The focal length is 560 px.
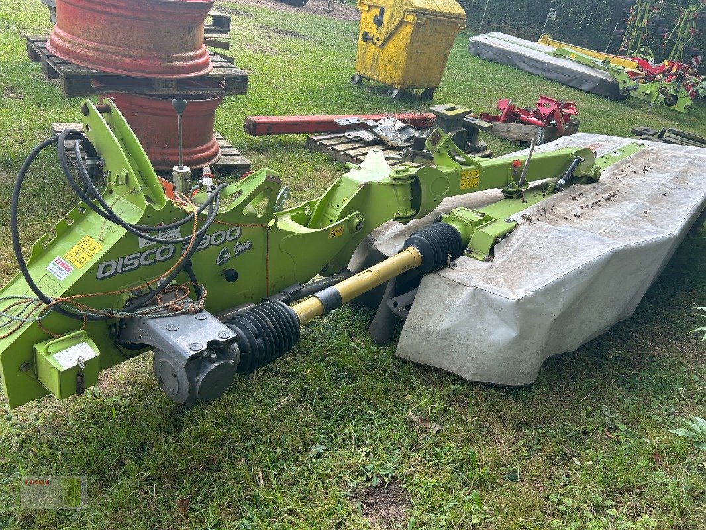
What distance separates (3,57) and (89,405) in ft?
20.6

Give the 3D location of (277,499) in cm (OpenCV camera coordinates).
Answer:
(-33, 101, 242)

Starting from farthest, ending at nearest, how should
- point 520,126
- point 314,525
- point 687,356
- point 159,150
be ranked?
1. point 520,126
2. point 159,150
3. point 687,356
4. point 314,525

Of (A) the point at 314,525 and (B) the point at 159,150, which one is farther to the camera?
(B) the point at 159,150

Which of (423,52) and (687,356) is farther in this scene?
(423,52)

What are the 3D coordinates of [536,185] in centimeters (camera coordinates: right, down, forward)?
(147, -64, 447)

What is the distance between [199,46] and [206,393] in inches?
128

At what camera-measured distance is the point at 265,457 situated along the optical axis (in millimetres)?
2594

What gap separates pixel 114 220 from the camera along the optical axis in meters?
2.09

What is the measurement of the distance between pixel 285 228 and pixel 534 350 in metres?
1.51

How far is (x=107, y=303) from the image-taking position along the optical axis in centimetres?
229

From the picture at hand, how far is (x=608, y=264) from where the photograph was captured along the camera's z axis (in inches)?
130

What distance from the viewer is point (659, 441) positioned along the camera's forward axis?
2947mm

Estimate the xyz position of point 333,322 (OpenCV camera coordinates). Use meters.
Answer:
(-0.13, 0.37, 3.60)

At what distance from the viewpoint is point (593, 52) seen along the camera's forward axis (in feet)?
46.4

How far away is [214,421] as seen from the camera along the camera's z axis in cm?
271

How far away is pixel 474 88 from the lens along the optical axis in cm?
1052

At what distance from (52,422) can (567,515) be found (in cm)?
242

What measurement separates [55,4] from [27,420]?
11.2 ft

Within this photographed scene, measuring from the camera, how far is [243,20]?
11.8 metres

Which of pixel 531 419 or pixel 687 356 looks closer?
pixel 531 419

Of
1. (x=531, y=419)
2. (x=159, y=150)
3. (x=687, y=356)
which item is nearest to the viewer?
(x=531, y=419)

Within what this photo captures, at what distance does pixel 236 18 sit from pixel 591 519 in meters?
11.9
